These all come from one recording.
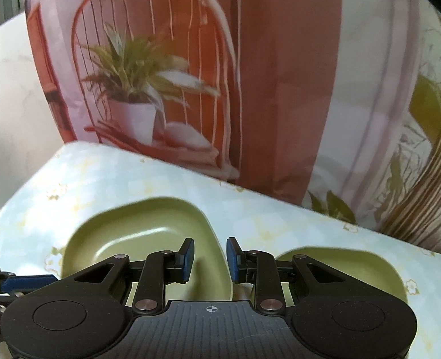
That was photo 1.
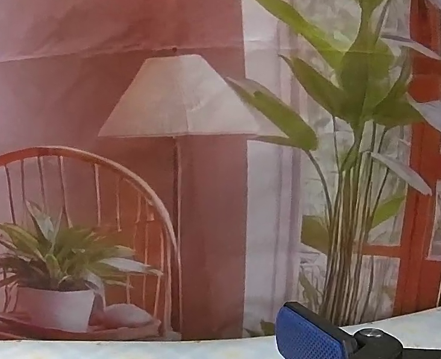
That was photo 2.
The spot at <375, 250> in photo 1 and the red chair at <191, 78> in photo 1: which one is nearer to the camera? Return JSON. {"answer": "spot at <375, 250> in photo 1"}
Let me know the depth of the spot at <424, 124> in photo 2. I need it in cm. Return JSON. {"answer_cm": 66.4}
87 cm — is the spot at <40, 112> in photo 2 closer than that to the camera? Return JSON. {"answer": true}
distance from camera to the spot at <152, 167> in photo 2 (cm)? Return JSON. {"answer_cm": 65.8}
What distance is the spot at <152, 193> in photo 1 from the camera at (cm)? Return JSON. {"answer_cm": 26.2}
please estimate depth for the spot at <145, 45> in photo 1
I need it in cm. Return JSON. {"answer_cm": 26.4}
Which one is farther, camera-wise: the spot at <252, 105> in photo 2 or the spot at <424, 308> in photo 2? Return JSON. {"answer": "spot at <424, 308> in photo 2"}
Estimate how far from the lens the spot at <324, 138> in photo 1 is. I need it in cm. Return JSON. {"answer_cm": 23.6}
